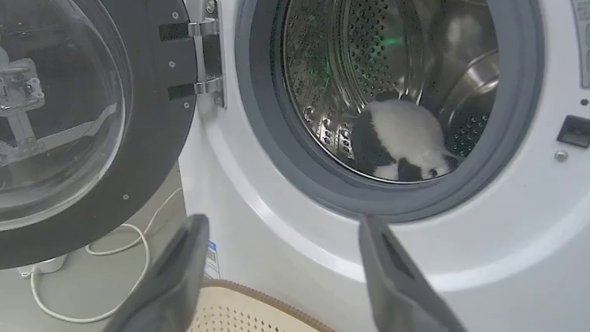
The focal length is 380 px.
Depth estimate for point (x=91, y=194), please. (in cm) A rough figure will do.
Answer:
48 cm
Out of point (x=513, y=2) and point (x=62, y=186), which one is the farther away?
Answer:
point (x=62, y=186)
Point (x=178, y=1) and point (x=419, y=45): which one is nearer to the camera?
Answer:
point (x=178, y=1)
What's the range from the camera to point (x=98, y=96)? (in cm) A rough figure will do.
Answer:
40 cm
How far into the scene is point (x=398, y=67), counting from the camera? (in cm) A rough figure will do.
Answer:
76 cm
